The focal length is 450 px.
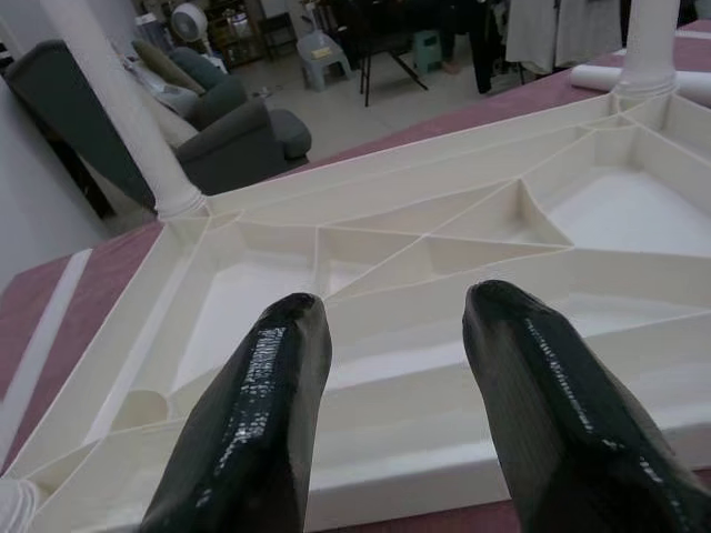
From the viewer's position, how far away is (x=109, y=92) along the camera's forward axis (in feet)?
1.154

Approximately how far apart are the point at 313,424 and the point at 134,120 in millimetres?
362

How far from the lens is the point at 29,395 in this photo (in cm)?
31.7

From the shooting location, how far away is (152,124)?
369 mm

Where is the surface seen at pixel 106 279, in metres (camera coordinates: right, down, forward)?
(-0.252, 0.014, 0.448)

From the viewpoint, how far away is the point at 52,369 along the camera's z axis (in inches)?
13.61

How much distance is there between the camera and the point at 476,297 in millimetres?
93

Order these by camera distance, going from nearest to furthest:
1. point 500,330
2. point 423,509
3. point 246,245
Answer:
1. point 500,330
2. point 423,509
3. point 246,245

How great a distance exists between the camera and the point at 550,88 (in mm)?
498

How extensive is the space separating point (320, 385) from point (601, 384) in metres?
0.046

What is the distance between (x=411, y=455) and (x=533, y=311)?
0.093 m

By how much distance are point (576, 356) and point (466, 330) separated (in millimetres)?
37

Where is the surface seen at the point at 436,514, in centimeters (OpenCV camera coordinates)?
(2.6, 8.3, 15.1)

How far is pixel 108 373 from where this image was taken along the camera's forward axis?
242 millimetres

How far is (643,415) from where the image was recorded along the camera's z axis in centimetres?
6.2

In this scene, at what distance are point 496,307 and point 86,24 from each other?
1.275 ft

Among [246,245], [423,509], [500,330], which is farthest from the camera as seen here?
[246,245]

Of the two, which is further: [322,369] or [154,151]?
[154,151]

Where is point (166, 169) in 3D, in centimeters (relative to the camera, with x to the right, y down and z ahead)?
(-15.8, -7.9, 36.9)

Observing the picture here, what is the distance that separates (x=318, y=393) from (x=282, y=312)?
0.016 metres

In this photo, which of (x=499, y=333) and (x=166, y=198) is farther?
(x=166, y=198)

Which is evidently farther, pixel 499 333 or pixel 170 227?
pixel 170 227

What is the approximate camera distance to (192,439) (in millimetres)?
61
